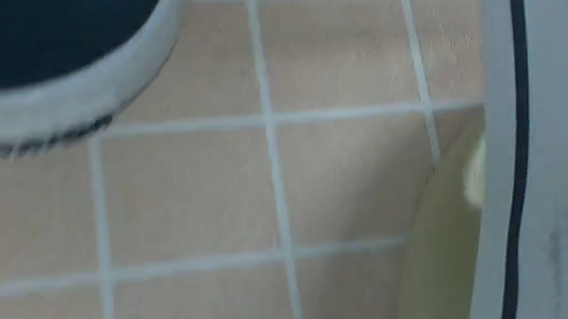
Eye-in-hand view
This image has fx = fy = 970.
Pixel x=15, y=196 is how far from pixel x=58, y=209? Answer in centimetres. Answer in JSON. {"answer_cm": 1.2}
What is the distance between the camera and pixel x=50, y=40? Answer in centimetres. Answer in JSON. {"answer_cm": 16.1}
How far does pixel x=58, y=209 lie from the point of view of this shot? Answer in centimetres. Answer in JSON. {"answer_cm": 26.9}
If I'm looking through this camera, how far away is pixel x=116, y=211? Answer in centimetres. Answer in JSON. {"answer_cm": 27.1}
